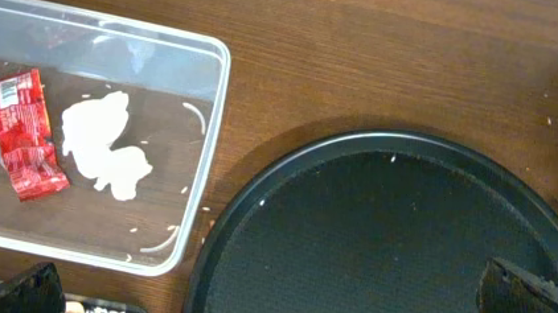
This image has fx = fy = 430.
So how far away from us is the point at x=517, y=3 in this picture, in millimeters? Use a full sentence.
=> From where the picture was taken, the point at x=517, y=3 is about 502 mm away.
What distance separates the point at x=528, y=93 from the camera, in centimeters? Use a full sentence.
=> The point at x=528, y=93 lies at roughly 46.3 cm from the camera.
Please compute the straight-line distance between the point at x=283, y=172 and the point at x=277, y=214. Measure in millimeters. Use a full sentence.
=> The actual distance between the point at x=283, y=172 and the point at x=277, y=214 is close to 39 mm.
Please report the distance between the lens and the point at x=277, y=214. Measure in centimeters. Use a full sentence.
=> The point at x=277, y=214 is at a depth of 39.5 cm.
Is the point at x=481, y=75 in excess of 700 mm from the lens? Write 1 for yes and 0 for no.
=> 0
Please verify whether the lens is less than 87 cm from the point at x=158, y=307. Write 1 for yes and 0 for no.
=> 1
